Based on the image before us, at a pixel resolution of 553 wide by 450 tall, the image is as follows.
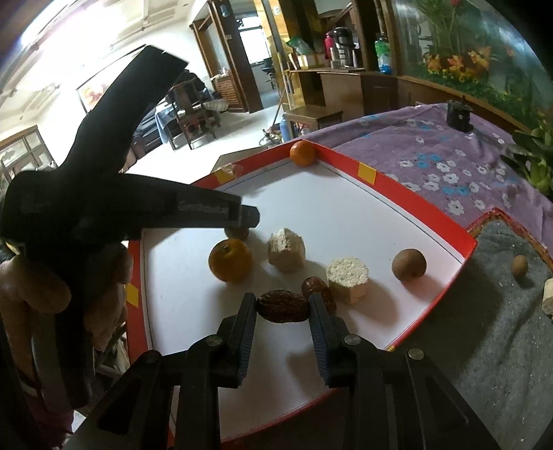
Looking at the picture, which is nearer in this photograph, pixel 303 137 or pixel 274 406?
pixel 274 406

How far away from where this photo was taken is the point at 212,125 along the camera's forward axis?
292.6 centimetres

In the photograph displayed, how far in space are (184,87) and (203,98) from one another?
39.4cm

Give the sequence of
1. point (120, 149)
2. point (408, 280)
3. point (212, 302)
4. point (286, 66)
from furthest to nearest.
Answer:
point (286, 66)
point (212, 302)
point (408, 280)
point (120, 149)

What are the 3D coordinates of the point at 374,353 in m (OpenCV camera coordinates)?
(0.034, 0.039, 0.064)

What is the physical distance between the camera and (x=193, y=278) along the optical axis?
175 millimetres

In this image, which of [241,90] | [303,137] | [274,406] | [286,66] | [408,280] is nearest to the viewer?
[274,406]

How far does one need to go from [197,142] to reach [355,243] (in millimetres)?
3283

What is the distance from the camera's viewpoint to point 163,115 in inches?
97.18

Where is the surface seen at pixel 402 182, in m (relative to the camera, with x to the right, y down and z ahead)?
(0.151, -0.078, 0.221)

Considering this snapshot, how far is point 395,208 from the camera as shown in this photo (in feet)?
0.610

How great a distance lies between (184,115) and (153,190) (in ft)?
10.052

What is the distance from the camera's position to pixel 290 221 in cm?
20.2

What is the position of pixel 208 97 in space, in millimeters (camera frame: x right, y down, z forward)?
(-1058, -2213, 2492)

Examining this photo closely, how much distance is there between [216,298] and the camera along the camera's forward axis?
0.158 metres

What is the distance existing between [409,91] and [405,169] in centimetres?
127.6

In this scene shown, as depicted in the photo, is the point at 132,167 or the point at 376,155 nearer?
the point at 376,155

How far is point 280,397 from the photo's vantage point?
0.339ft

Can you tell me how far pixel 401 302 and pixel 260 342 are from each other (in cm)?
10.0

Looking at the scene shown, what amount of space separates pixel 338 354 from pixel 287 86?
2.253 meters

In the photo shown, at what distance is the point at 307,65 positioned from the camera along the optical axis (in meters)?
1.321

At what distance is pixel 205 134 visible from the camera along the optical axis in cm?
281.0
